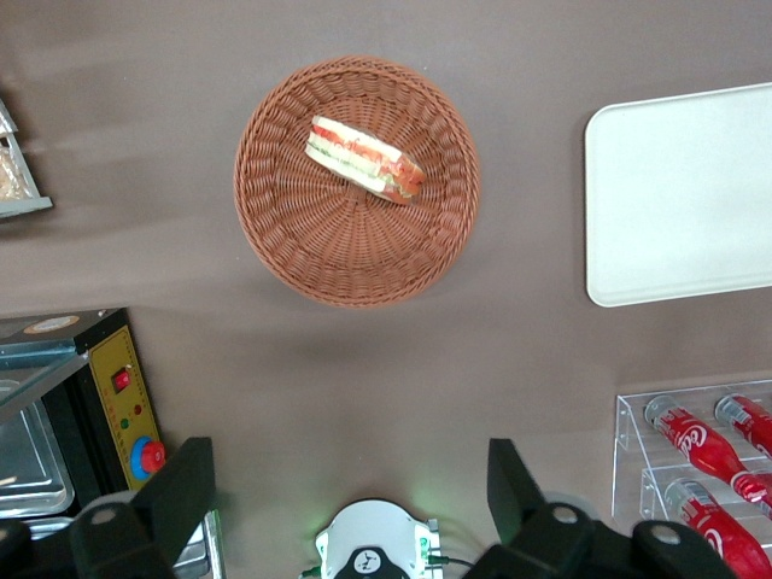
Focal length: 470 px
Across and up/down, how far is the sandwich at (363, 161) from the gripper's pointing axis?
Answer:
Left 1.3 cm, up 13.7 cm
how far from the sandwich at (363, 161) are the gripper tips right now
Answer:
About 37.8 cm
